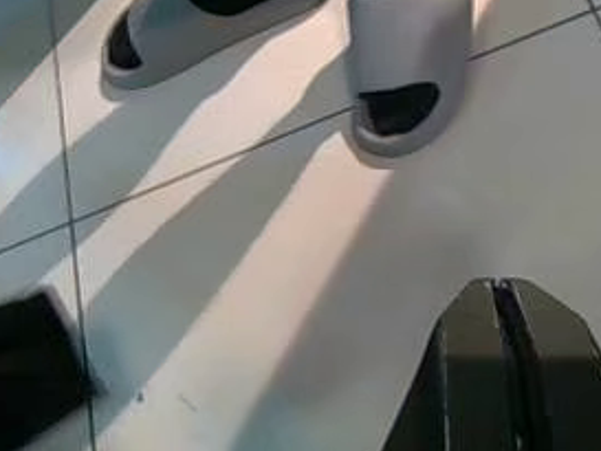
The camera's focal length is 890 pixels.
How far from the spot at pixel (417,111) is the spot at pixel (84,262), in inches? 14.0
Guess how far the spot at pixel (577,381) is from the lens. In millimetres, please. 79
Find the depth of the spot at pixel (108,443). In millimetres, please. 820
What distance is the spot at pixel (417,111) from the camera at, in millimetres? 791
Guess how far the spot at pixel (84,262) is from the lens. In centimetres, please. 90.0
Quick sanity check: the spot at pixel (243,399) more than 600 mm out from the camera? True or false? true
